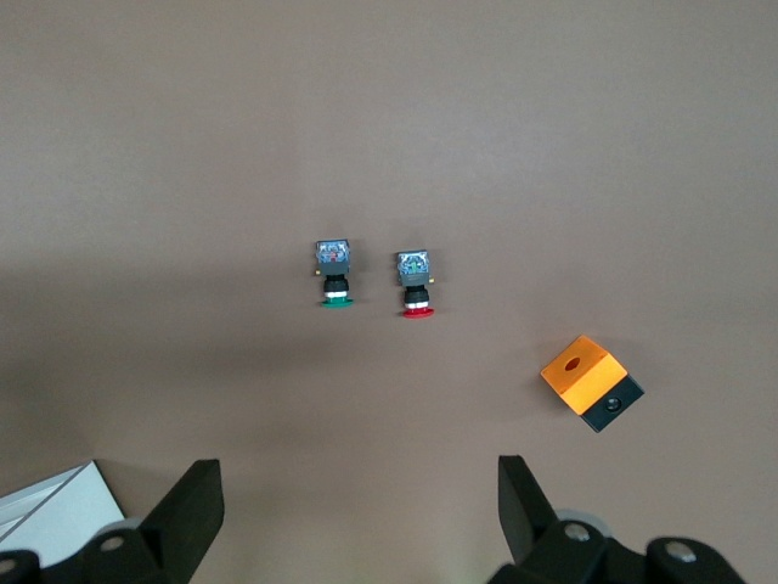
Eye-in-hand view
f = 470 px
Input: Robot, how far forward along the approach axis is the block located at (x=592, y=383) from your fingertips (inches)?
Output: 13.2 inches or so.
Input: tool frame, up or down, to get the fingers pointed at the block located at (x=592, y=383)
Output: It's down in the gripper's frame.
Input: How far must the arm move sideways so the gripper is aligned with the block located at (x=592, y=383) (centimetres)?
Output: Roughly 23.1 centimetres to the right.
